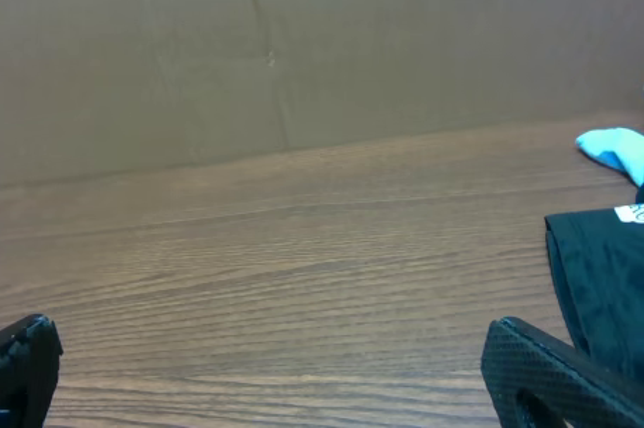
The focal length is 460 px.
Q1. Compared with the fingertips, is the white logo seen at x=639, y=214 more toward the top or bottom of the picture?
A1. top

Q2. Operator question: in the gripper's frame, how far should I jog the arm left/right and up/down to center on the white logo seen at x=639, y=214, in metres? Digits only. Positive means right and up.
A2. 0.278, -0.100

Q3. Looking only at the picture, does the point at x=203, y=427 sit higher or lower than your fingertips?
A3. lower

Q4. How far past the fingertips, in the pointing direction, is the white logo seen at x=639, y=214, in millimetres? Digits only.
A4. 230

